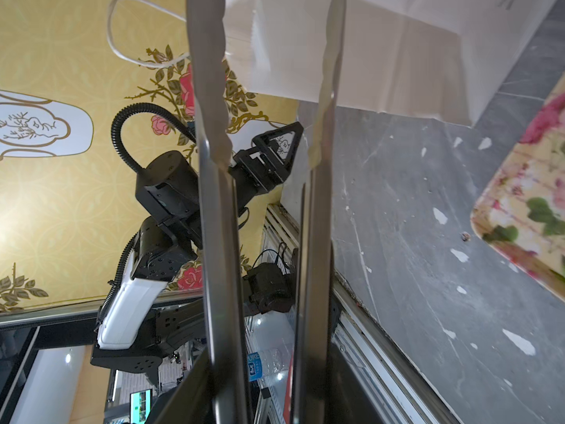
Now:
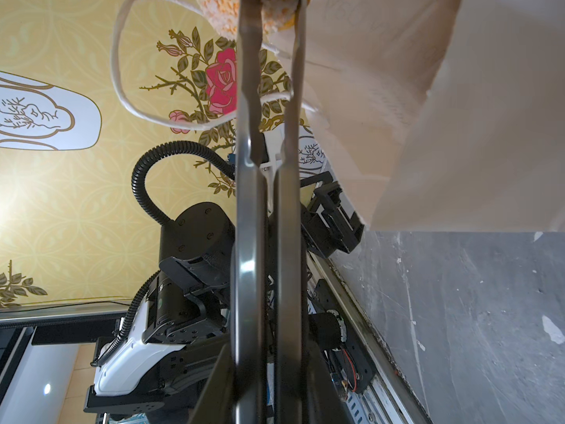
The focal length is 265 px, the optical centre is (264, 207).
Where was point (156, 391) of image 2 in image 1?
[153, 347]
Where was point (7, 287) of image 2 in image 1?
[11, 291]
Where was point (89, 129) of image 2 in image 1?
[83, 135]
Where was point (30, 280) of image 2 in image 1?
[32, 282]
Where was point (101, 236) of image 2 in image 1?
[97, 233]
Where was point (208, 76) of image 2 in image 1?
[182, 84]
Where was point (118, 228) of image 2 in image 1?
[112, 225]
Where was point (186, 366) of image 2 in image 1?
[178, 323]
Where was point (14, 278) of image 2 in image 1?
[18, 280]
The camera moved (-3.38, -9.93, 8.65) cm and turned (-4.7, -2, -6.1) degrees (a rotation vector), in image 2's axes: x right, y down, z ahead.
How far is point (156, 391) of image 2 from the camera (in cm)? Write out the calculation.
In image 1: (153, 347)
Lens distortion: small, but non-square pixels can throw off triangulation
Depth: about 41.2 cm
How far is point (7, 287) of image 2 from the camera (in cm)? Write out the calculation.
In image 1: (11, 291)
Lens distortion: small
Corrected for the turn = (11, 291) rotated by (4.7, 2, 6.1) degrees = (26, 240)
Disparity in y = 240 - 287 = -47 px
Pixels from centre = 240 - 207 = 33 px
Depth = (focal length * move down - pixels from centre * move ahead) / disparity = (265 * (-9.93) - 33 * 8.65) / (-47) = (-2631.45 - 285.45) / (-47) = -2916.9 / (-47) = 62.1 cm
